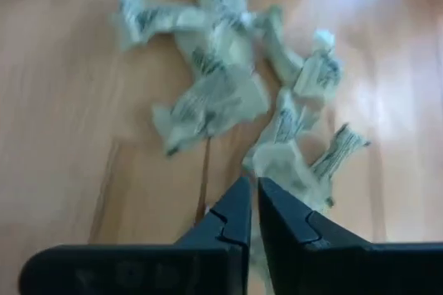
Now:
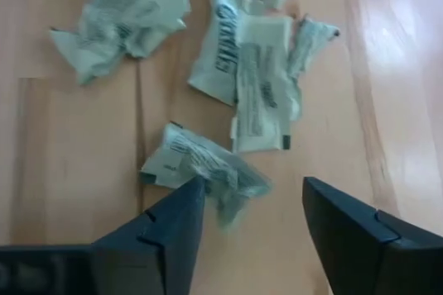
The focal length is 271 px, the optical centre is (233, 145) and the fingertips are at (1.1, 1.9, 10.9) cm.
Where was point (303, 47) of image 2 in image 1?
[342, 151]
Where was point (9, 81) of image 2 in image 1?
[105, 138]
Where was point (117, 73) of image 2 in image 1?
[192, 146]
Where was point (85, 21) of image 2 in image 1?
[183, 104]
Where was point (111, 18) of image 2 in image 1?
[203, 105]
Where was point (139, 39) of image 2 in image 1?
[218, 123]
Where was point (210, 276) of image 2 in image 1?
out of view
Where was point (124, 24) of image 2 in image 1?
[213, 111]
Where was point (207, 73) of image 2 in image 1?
[260, 157]
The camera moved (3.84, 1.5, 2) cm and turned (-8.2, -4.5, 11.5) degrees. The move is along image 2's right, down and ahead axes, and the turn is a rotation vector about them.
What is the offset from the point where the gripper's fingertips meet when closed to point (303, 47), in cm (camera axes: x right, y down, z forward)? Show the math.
Match in image 1: (342, 151)
Lens distortion: small
Without the rotation = (342, 151) rotated by (8.2, 4.5, -11.5) degrees = (364, 87)
Shift in x = 364 - 303 = 61 px
Pixels from centre = 364 - 233 = 131 px
Depth = (focal length * move right - pixels from centre * move ahead) / shift = (271 * 3.84 - 131 * 2) / 61 = (1040.64 - 262) / 61 = 778.64 / 61 = 12.8 cm
Right of the camera = (x - centre x) * depth / focal length = (303 - 233) * 12.8 / 271 = 3.3 cm
Down from the camera = (y - centre y) * depth / focal length = (47 - 145) * 12.8 / 271 = -4.6 cm
Offset = (right, down, depth) - fingertips = (3.3, -4.6, 12.8) - (1.1, 1.9, 10.9) = (2.2, -6.5, 1.9) cm
Between the fingers? no
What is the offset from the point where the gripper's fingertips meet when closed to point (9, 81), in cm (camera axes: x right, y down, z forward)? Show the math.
Match in image 1: (105, 138)
Lens distortion: small
Without the rotation = (105, 138) rotated by (8.2, 4.5, -11.5) degrees = (127, 123)
Shift in x = 127 - 9 = 118 px
Pixels from centre = 127 - 233 = -106 px
Depth = (focal length * move right - pixels from centre * move ahead) / shift = (271 * 3.84 - (-106) * 2) / 118 = (1040.64 - (-212)) / 118 = 1252.64 / 118 = 10.6 cm
Right of the camera ≈ -8.9 cm
Down from the camera ≈ -2.6 cm
Offset = (right, down, depth) - fingertips = (-8.9, -2.6, 10.6) - (1.1, 1.9, 10.9) = (-10.0, -4.5, -0.3) cm
Between the fingers? no
